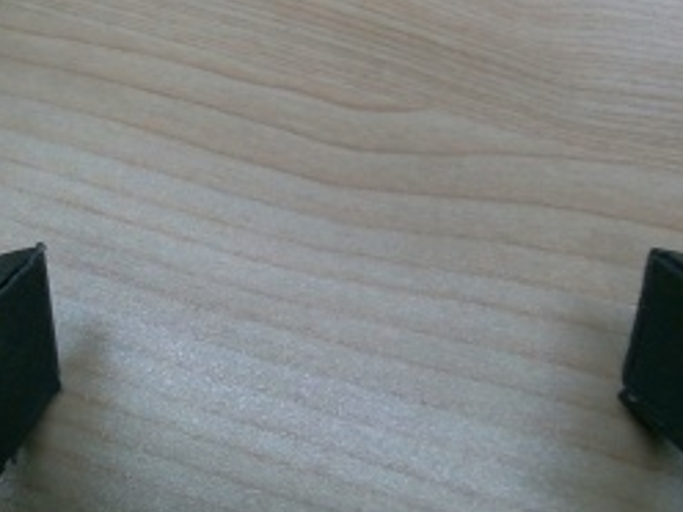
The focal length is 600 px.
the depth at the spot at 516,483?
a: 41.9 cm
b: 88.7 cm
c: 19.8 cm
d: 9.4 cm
d
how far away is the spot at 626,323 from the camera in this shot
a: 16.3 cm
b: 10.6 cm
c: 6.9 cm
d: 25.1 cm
b
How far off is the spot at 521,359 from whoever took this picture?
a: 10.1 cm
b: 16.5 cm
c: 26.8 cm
a
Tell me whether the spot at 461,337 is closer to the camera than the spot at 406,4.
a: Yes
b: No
a
